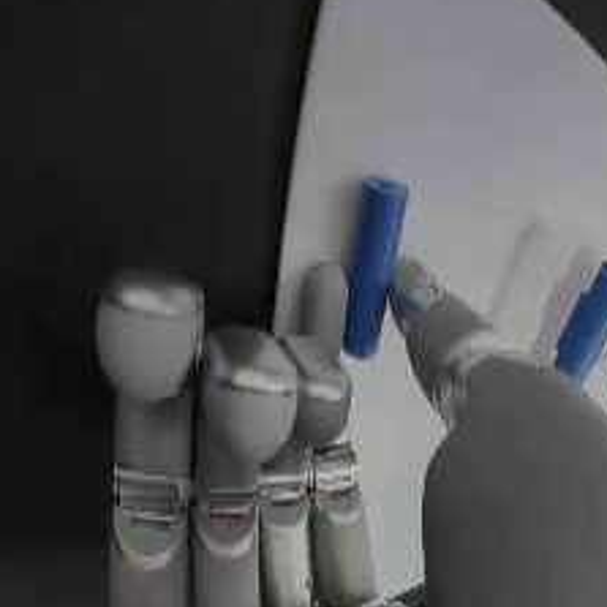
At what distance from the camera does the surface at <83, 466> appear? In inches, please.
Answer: 5.4
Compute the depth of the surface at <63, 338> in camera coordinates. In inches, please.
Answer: 4.6
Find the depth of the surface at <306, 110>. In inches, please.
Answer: 4.2
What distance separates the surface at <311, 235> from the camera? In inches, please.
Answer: 4.9
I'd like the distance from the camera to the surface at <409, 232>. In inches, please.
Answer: 5.4
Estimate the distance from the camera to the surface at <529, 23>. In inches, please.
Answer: 4.2
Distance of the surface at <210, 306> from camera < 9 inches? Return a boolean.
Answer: True
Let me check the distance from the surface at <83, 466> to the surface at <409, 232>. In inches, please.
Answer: 6.2
